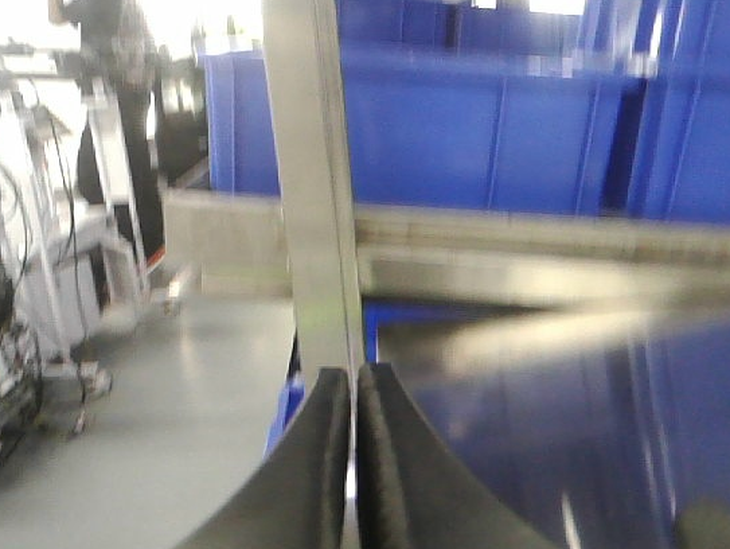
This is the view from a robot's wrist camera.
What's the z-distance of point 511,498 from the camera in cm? 39.0 centimeters
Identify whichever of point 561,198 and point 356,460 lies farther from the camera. Point 561,198
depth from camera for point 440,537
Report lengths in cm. 7.1 centimeters
